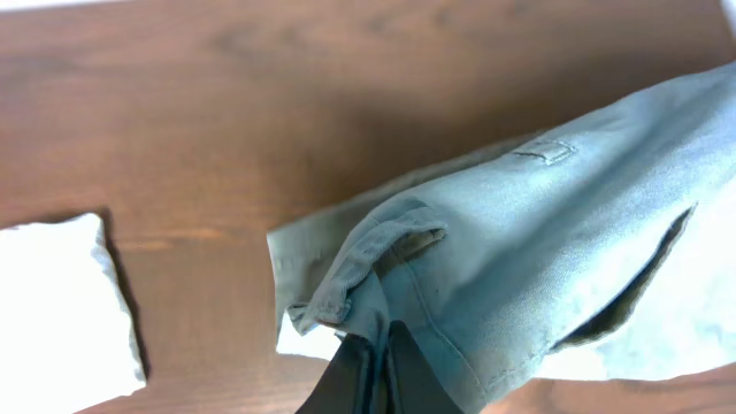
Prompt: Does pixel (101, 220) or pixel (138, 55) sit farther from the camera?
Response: pixel (138, 55)

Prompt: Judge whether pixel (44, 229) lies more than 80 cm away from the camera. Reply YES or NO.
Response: NO

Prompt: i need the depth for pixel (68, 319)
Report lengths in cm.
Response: 34 cm

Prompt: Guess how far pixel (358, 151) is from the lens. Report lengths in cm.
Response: 44 cm

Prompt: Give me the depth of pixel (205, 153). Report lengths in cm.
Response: 43 cm

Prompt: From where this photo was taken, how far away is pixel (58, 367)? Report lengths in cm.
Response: 33 cm

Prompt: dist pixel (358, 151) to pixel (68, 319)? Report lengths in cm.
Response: 33 cm

